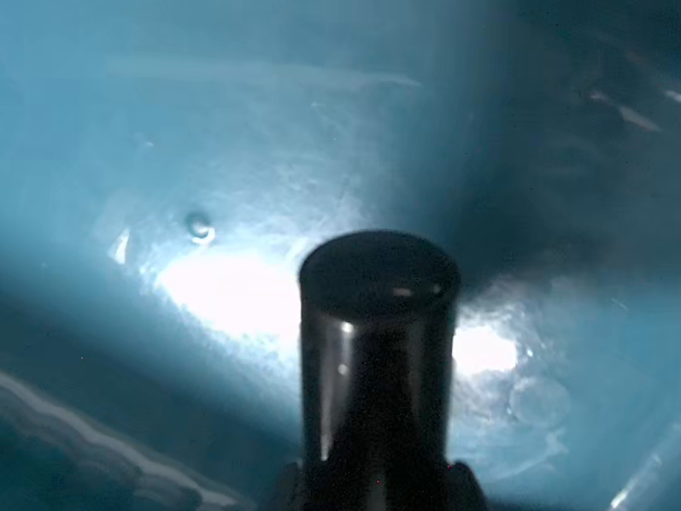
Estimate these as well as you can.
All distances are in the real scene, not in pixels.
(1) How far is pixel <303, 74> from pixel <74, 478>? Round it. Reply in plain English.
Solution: A straight line from pixel <303, 74> to pixel <74, 478> would be 11 centimeters long.
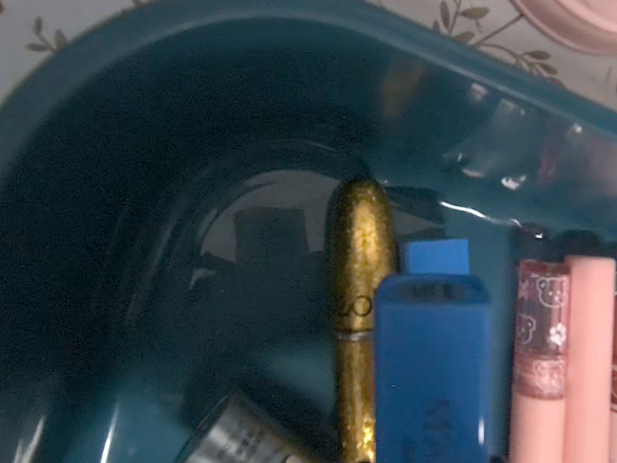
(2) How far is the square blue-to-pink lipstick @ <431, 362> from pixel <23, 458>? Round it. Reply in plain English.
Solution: A straight line from the square blue-to-pink lipstick @ <431, 362> to pixel <23, 458> would be 9 centimeters long.
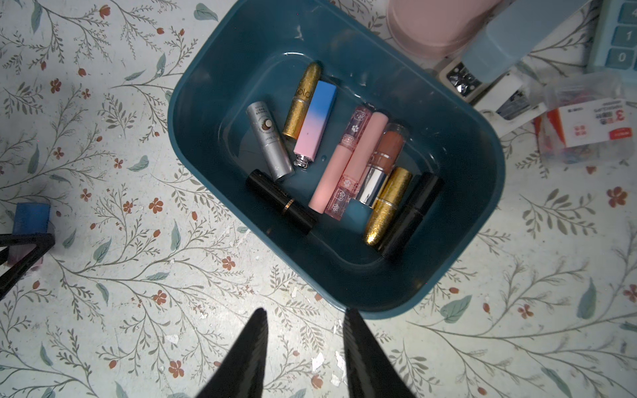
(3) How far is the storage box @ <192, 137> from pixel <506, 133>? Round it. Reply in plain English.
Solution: A straight line from the storage box @ <192, 137> to pixel <506, 133> would be 28 centimeters long.
